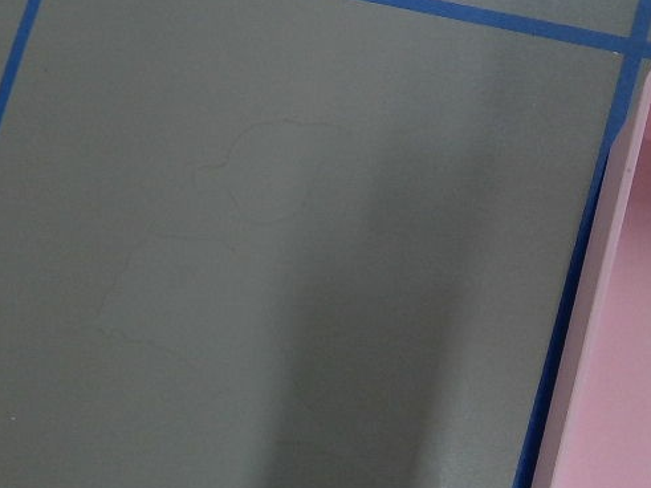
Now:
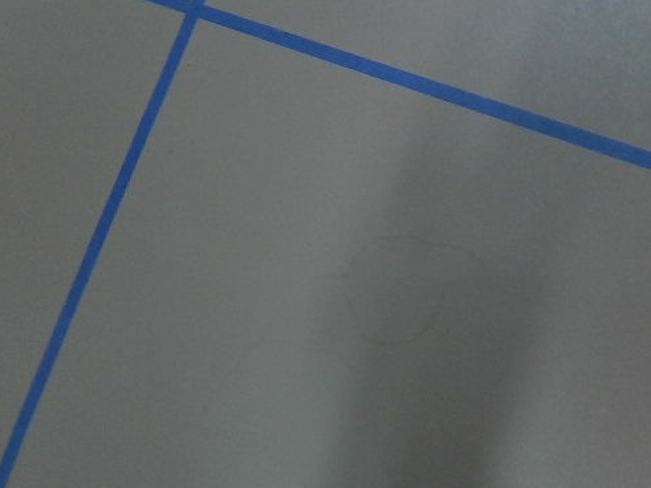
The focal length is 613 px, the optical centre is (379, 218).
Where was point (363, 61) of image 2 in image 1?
out of view
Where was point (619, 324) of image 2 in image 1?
[482, 176]
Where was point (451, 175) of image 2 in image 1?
[314, 57]
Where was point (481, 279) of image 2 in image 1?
[351, 151]
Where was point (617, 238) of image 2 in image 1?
[473, 96]
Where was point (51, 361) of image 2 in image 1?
out of view
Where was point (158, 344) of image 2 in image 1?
[48, 257]
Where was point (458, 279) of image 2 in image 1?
[329, 154]
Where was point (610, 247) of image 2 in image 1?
[467, 105]
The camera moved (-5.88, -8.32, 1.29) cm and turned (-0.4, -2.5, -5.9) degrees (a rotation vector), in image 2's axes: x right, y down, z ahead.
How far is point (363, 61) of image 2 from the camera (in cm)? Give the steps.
In image 1: out of view, so can't triangulate
Depth: about 40.4 cm
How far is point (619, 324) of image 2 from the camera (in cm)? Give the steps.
In image 1: (482, 176)
Lens distortion: small
Corrected for the turn = (482, 176) rotated by (0.4, 2.5, 5.9) degrees = (514, 184)
Shift in y = 184 - 324 = -140 px
Pixels from centre = 184 - 218 = -34 px
Depth = (focal length * move down - pixels from centre * move ahead) / shift = (613 * (-8.32) - (-34) * 1.29) / (-140) = (-5100.16 - (-43.86)) / (-140) = -5056.3 / (-140) = 36.1 cm
